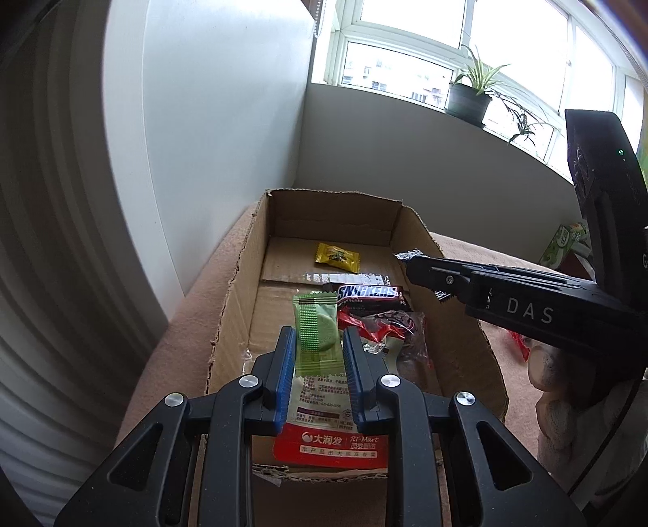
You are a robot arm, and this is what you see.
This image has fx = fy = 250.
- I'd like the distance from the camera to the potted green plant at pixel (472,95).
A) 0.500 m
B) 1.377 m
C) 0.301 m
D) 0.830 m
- A
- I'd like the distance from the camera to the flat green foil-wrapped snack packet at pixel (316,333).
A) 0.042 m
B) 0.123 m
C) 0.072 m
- B
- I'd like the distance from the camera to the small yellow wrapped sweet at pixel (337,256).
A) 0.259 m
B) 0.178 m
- A
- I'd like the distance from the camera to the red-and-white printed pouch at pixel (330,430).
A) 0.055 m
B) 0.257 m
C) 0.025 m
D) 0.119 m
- D
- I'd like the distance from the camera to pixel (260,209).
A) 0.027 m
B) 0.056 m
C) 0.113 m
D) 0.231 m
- D
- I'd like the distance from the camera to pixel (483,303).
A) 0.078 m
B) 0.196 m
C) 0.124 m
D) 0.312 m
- A
